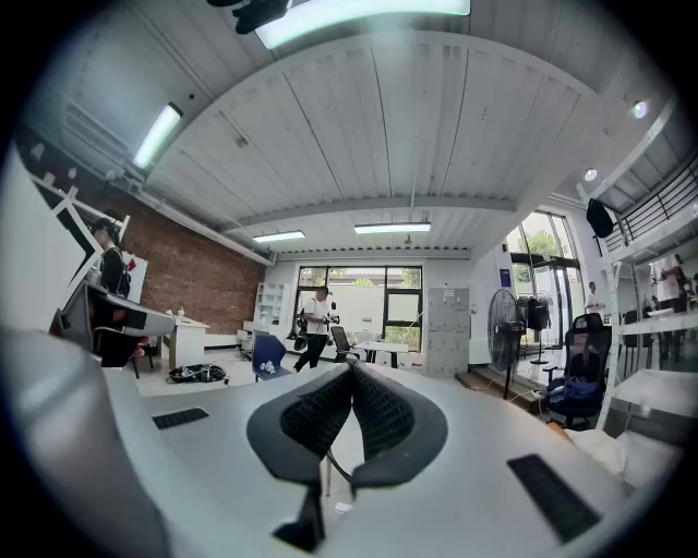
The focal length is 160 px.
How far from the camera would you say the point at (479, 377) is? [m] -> Around 2.871 meters
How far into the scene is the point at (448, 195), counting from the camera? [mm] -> Around 2553 millimeters
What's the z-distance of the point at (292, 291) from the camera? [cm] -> Around 589.5 centimeters
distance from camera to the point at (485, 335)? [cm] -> Around 344.1 centimeters
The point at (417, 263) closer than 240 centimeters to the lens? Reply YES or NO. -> NO
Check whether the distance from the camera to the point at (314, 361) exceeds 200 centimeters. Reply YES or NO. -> YES
